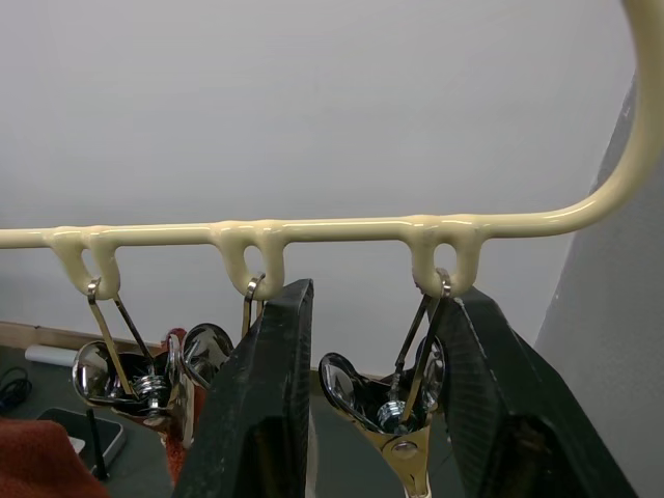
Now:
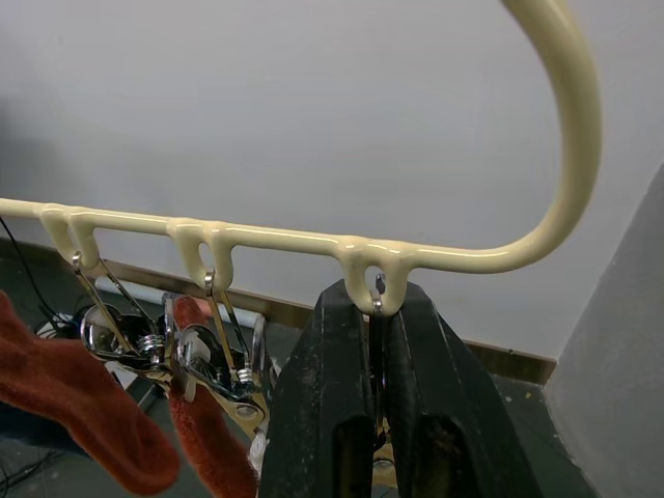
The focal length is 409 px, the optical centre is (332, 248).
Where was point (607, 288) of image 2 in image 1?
[554, 321]
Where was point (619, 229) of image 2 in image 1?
[558, 264]
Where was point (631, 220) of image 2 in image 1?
[567, 255]
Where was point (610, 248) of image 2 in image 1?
[552, 282]
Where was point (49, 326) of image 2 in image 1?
out of view
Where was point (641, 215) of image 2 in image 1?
[575, 250]
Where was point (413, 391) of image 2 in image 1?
on the gripper
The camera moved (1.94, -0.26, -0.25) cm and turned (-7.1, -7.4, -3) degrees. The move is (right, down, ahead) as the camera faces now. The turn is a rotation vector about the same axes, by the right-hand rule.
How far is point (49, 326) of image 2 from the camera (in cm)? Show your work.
Match in image 1: out of view, so can't triangulate
Estimated depth ≈ 113.5 cm
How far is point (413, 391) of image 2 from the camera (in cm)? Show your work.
Match in image 1: it moves with the camera, so can't triangulate
Estimated depth ≈ 6.3 cm
